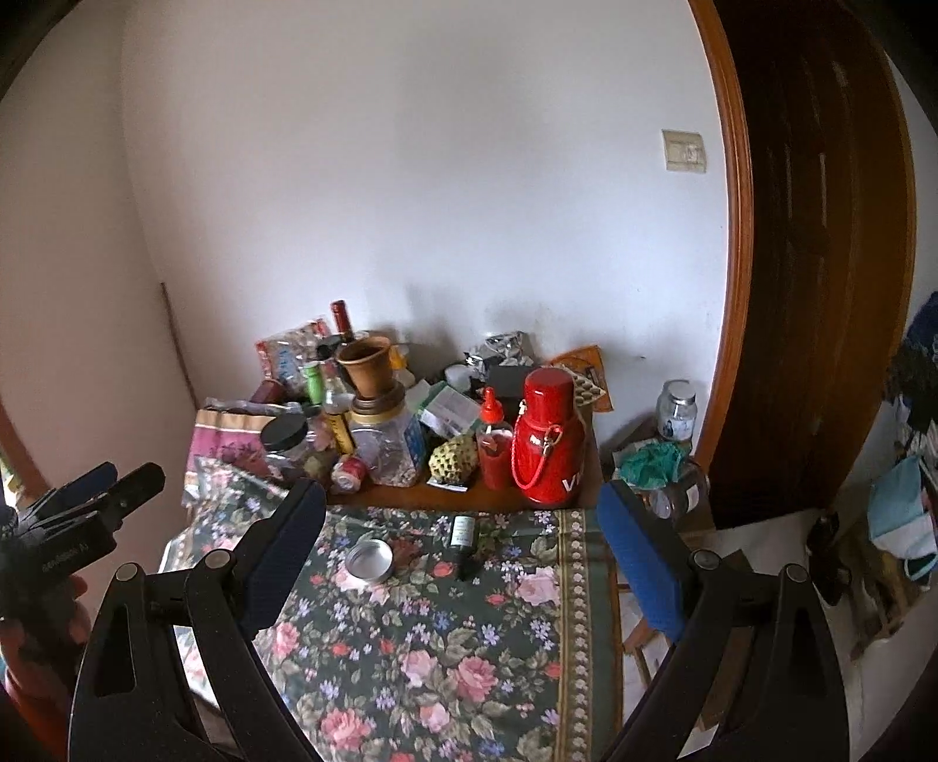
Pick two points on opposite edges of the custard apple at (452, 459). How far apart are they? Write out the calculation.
Physical size: about 7.3 cm
Edge pixels: (448, 441), (459, 484)
Apparent size = sqrt((459 - 448)^2 + (484 - 441)^2) = 44 px
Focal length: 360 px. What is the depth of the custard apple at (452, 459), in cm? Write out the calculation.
Distance from the camera = focal length * physical size / apparent size = 360 * 7.3 / 44 = 59.7 cm
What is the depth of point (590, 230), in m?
0.631
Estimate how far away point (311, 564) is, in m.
0.472
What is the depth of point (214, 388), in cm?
97.9
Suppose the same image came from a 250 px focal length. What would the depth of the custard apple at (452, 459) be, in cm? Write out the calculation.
Distance from the camera = focal length * physical size / apparent size = 250 * 7.3 / 44 = 41.5 cm
